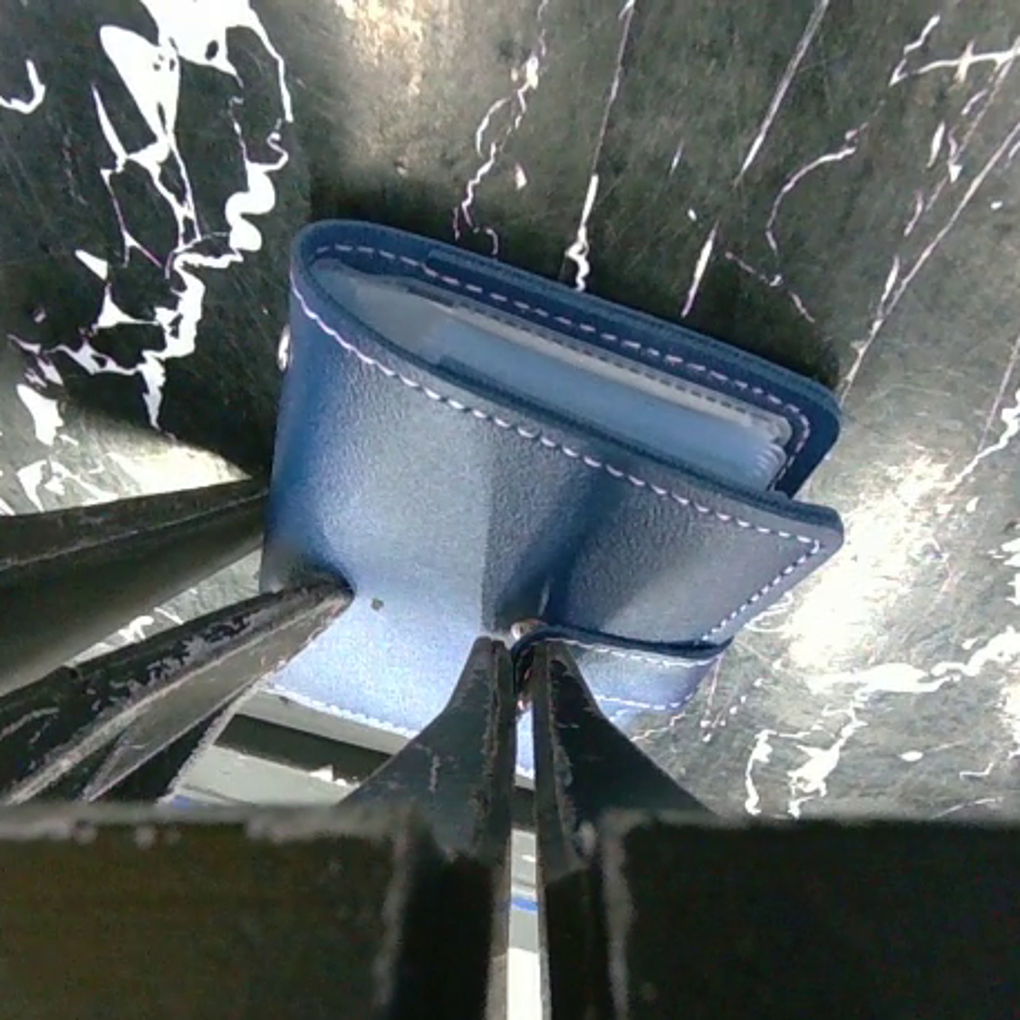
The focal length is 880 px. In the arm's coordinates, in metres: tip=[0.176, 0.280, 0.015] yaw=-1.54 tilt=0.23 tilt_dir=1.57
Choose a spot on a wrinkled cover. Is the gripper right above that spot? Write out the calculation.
Wrinkled cover: at (472, 512)
Going straight down, the gripper lands at: (550, 579)
Offset right in the image ≈ -0.007 m
Offset up in the image ≈ 0.036 m
Image right, in the arm's axes = (cos(yaw), sin(yaw)) = (cos(-1.54), sin(-1.54)) = (0.031, -1.000)
Image up, in the arm's axes = (-sin(yaw), cos(yaw)) = (1.000, 0.031)
Move = offset right * image right + offset up * image up = -0.007 * (0.031, -1.000) + 0.036 * (1.000, 0.031) = (0.036, 0.008) m
New position = tip + move = (0.176, 0.280) + (0.036, 0.008) = (0.212, 0.288) m
Distance to move = sqrt(0.036^2 + 0.008^2) = 0.037 m
Lined up (within 0.02 m)? 0.037 >= 0.02, so no
